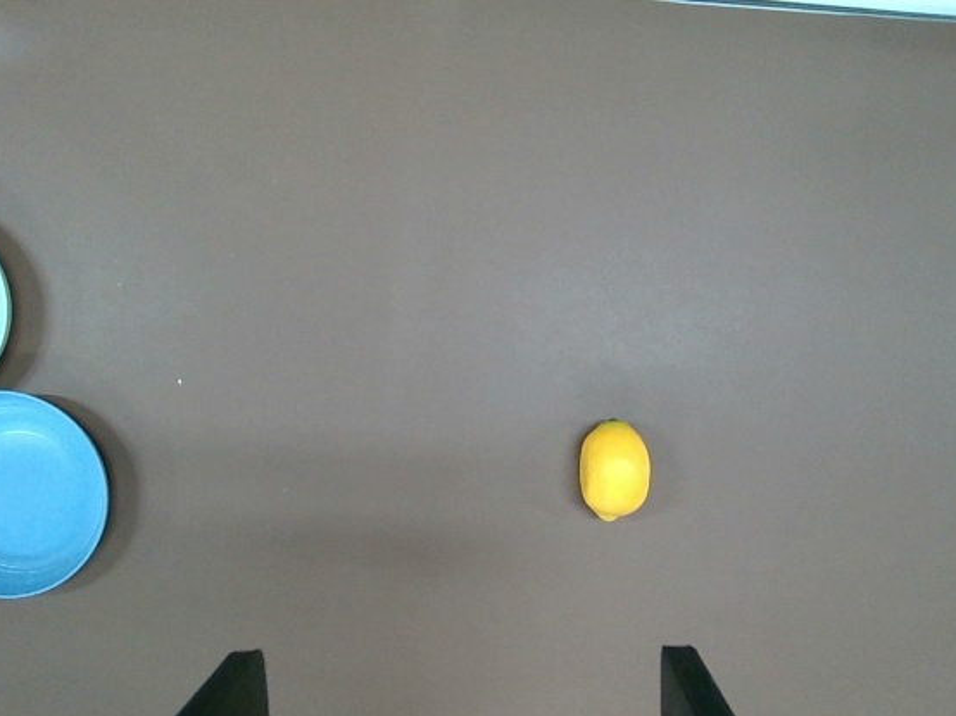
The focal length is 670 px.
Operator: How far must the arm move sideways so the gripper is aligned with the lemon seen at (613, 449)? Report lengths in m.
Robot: right 0.106 metres
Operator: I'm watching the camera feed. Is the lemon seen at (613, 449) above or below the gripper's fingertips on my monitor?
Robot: above
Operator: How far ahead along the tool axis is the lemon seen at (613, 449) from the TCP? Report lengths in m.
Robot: approx. 0.415 metres
